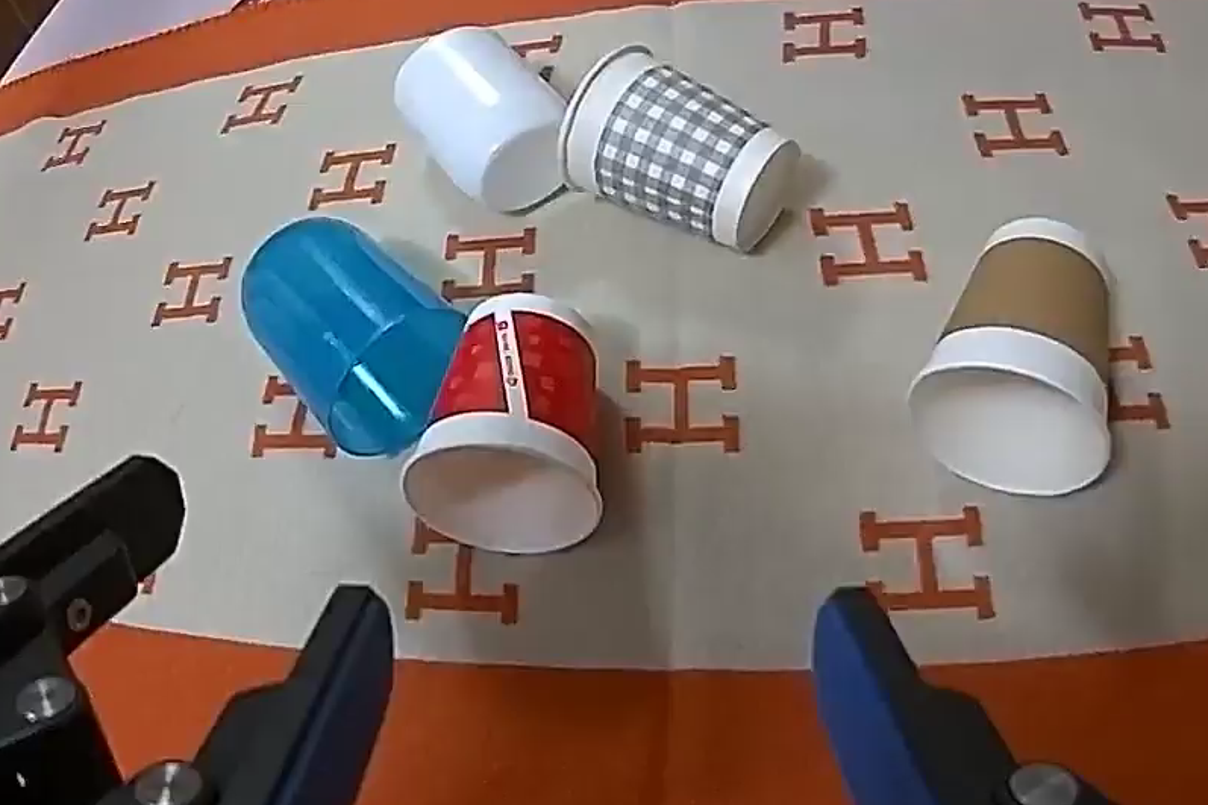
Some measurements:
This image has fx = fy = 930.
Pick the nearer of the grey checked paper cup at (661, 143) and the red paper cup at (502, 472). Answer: Going with the red paper cup.
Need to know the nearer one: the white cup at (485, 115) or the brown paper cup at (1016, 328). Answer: The closer one is the brown paper cup.
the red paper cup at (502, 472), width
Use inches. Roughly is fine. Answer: Somewhere near 2 in.
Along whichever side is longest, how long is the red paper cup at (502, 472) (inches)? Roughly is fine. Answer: Around 4 in, longest side.
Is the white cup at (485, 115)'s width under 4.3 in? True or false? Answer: True.
